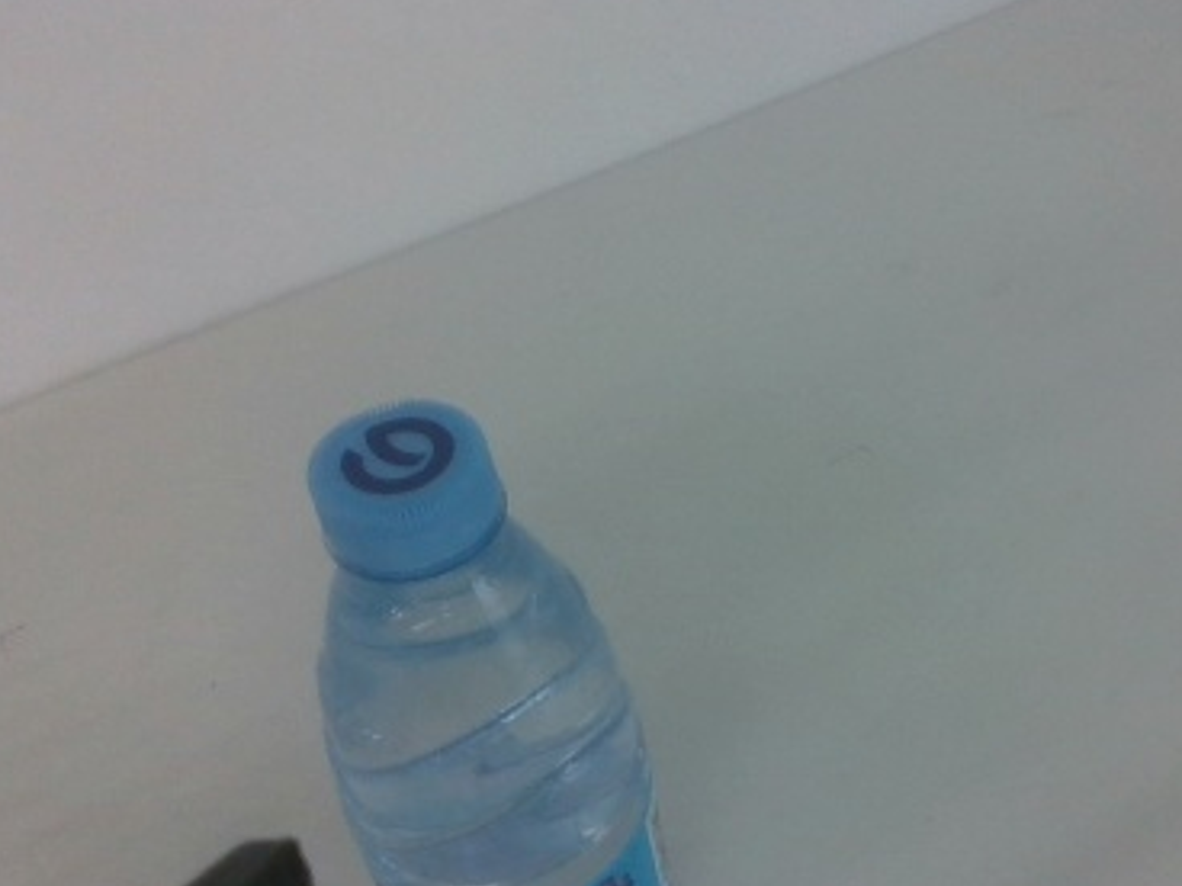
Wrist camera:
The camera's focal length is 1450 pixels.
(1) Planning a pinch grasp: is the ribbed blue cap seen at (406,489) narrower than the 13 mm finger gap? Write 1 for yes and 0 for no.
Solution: 0
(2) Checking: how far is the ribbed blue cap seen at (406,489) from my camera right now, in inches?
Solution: 9.7 in or so.
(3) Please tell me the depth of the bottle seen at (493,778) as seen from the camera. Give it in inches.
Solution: Looks like 10.9 in.
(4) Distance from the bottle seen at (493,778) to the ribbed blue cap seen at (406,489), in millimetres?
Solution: Around 63 mm.
